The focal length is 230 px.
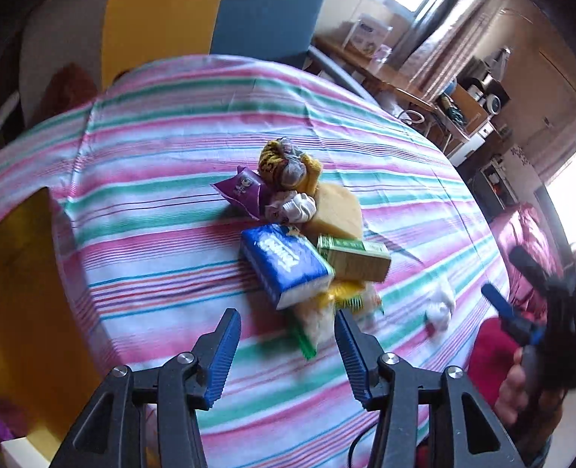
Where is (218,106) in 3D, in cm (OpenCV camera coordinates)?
(-10.0, -18.8, 29.1)

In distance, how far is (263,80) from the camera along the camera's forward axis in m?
0.31

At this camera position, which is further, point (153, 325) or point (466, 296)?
point (466, 296)

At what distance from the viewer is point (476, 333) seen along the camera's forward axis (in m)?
0.27

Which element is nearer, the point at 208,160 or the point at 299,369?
the point at 299,369

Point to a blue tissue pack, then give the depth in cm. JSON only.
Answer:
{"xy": [285, 262], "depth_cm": 17.6}

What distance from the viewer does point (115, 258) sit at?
0.531 feet

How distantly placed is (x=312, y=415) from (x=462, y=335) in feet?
0.89

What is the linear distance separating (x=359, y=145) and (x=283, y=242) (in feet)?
0.91

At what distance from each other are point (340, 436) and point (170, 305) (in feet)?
0.63

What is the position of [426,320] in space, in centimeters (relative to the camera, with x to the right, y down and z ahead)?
(18.0, 10.9, 24.5)

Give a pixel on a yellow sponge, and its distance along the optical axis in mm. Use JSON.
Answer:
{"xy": [336, 213], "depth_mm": 229}

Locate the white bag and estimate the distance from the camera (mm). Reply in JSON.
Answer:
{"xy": [441, 302], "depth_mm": 237}

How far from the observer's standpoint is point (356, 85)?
606mm

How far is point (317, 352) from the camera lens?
0.609ft

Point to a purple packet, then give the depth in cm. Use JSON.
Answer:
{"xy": [241, 189], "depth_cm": 20.9}

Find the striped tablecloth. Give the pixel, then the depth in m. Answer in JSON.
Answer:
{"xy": [160, 147], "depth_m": 0.236}

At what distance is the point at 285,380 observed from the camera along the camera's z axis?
0.16m

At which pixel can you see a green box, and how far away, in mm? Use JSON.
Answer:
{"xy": [354, 258], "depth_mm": 200}

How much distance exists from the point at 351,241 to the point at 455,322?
23.2 cm

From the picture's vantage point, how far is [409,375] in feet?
0.20

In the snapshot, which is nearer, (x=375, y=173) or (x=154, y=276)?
(x=154, y=276)

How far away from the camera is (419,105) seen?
84.8 centimetres
